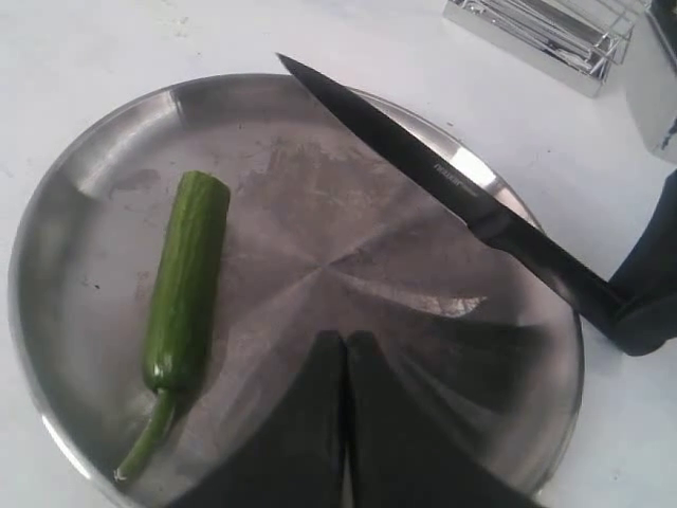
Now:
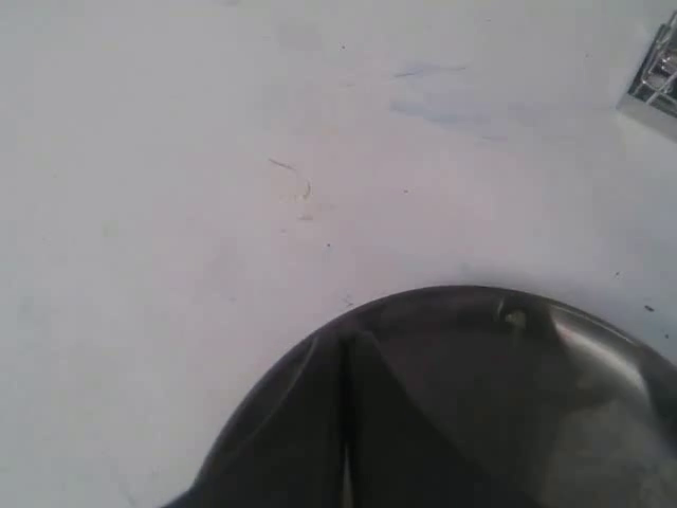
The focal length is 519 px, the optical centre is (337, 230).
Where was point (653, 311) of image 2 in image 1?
[452, 126]
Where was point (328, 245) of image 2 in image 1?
[203, 53]
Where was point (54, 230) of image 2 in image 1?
out of view
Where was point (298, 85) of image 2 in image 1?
out of view
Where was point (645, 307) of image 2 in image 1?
[450, 123]
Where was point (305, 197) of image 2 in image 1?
[186, 23]
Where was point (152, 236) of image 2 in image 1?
[47, 24]
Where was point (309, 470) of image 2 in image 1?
on the gripper
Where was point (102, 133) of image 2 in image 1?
out of view
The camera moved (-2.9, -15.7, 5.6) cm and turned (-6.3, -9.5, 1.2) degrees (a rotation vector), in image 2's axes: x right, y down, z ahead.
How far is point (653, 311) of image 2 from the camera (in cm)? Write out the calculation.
Match in image 1: (452, 126)
Lens distortion: small
With the camera's turn undone = (452, 126) rotated by (6.3, 9.5, -1.2) degrees = (549, 54)
Disparity in y = 54 − 311 = -257 px
Pixels from centre = 54 − 230 = -176 px
Depth = (focal length × move down − pixels from centre × move ahead) / disparity = (519 × (-15.7) − (-176) × 5.6) / (-257) = (-8148.3 − (-985.6)) / (-257) = -7162.7 / (-257) = 27.9 cm
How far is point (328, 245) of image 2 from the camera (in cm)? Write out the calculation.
Match in image 1: (203, 53)
Lens distortion: small
With the camera's turn undone = (203, 53) rotated by (6.3, 9.5, -1.2) degrees = (284, -5)
Disparity in y = -5 − 245 = -250 px
Pixels from centre = -5 − 230 = -235 px
Depth = (focal length × move down − pixels from centre × move ahead) / disparity = (519 × (-15.7) − (-235) × 5.6) / (-250) = (-8148.3 − (-1316)) / (-250) = -6832.3 / (-250) = 27.3 cm
